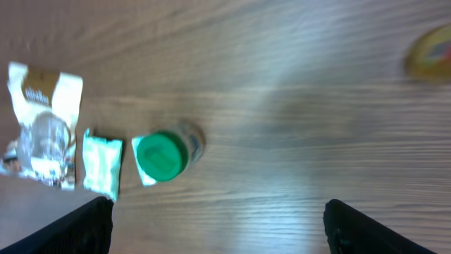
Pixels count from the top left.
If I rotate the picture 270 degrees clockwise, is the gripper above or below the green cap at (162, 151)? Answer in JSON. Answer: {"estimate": "above"}
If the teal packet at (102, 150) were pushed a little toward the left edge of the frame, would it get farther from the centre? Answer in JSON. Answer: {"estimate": "yes"}
